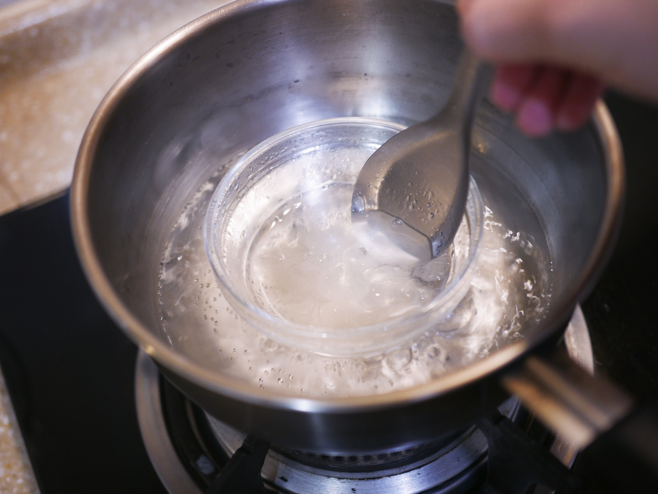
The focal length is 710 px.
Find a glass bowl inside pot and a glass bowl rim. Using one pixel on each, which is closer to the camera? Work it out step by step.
Glass bowl inside pot: pixel (324, 249), depth ≈ 28.2 cm
Glass bowl rim: pixel (320, 330), depth ≈ 23.4 cm
Depths: 23.4 < 28.2
Closer: glass bowl rim
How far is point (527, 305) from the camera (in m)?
0.255
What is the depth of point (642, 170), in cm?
30.5
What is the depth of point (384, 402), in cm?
18.3
